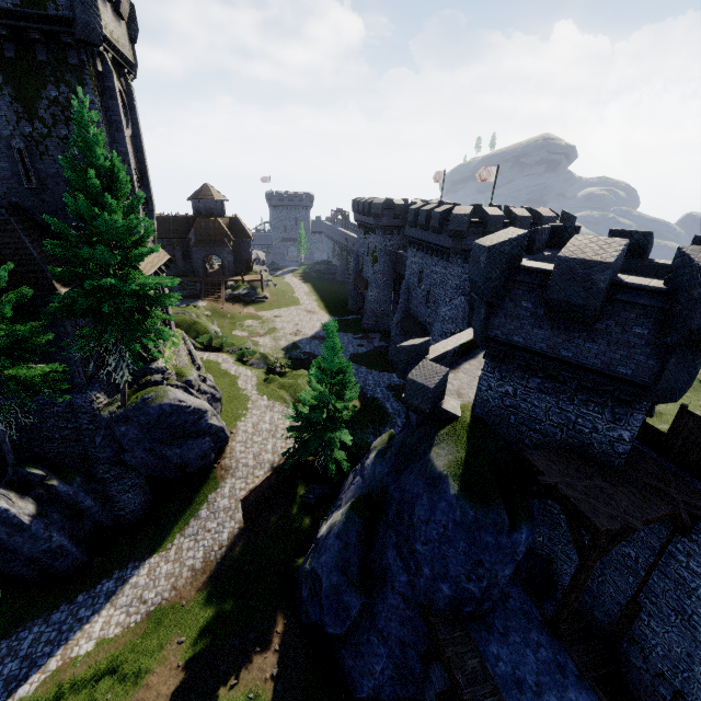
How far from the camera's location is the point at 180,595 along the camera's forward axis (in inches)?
684

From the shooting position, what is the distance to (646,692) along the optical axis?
12008 millimetres

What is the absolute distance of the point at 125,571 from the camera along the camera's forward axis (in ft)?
61.0

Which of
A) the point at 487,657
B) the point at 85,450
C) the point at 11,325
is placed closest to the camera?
the point at 487,657

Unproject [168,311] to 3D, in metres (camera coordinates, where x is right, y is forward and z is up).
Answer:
(-13.47, 25.89, 2.87)

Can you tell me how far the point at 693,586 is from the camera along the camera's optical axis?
10406 mm

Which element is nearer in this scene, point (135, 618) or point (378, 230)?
point (135, 618)

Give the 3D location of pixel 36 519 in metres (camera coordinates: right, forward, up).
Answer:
(-15.09, 16.86, -8.14)

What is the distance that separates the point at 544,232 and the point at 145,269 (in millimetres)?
20837

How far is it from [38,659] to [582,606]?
75.8 feet

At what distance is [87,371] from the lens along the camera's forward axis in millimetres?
19828

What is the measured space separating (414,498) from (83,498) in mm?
17808

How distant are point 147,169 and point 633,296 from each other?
2611 cm

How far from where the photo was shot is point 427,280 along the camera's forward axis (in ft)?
111

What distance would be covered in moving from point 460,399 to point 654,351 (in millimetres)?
8306

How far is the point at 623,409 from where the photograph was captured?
10.4m

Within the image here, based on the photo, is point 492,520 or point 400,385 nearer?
point 492,520

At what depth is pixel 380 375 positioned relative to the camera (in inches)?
1517

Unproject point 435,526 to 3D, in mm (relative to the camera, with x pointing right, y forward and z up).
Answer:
(2995, 12367, -6203)

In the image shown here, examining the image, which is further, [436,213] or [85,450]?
[436,213]

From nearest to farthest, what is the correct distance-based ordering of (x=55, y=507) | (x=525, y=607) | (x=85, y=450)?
1. (x=525, y=607)
2. (x=55, y=507)
3. (x=85, y=450)

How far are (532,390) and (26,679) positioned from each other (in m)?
23.4

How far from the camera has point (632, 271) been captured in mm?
13031
